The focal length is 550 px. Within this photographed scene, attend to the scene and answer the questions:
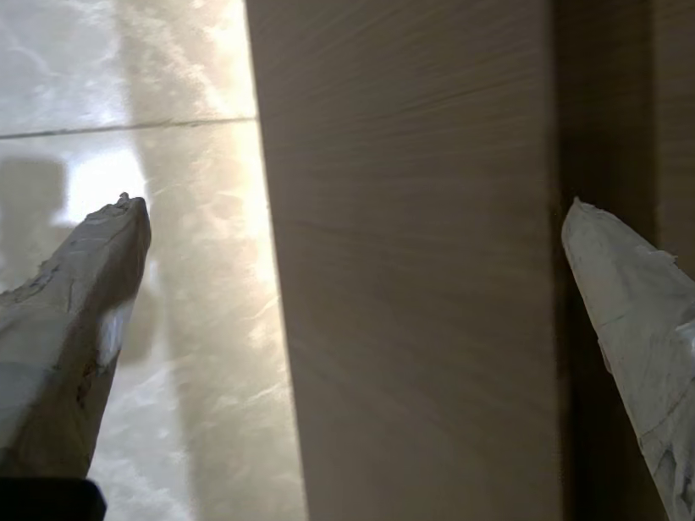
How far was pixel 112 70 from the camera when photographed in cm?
55.4

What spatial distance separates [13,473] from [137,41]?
1.947 ft

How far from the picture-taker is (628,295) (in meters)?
0.10

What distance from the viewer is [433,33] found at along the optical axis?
0.20 metres

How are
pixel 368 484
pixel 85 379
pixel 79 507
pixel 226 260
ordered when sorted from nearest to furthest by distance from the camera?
pixel 79 507 → pixel 85 379 → pixel 368 484 → pixel 226 260

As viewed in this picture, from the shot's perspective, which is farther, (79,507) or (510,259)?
(510,259)

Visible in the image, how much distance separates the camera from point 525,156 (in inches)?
6.83

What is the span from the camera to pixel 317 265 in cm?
34.2

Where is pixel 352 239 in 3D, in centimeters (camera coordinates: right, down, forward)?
(0.2, -1.1, 29.2)

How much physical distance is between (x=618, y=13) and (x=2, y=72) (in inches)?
22.18

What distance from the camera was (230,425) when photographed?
0.66 m

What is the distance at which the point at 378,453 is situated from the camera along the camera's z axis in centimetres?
30.5

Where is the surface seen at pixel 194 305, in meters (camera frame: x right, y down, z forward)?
(-0.178, 0.052, 0.622)

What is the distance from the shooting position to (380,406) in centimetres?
29.3

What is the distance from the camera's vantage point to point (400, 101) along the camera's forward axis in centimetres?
23.0

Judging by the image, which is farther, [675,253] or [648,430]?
[675,253]

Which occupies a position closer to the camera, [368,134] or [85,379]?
[85,379]

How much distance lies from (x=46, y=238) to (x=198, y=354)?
0.21 metres

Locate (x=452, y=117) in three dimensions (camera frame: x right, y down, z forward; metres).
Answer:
(0.038, -0.053, 0.202)

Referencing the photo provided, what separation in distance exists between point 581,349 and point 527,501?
6.8 centimetres

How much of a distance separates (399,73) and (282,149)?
0.15 meters

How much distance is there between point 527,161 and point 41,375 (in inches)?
5.85

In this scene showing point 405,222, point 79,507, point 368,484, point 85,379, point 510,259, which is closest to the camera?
point 79,507
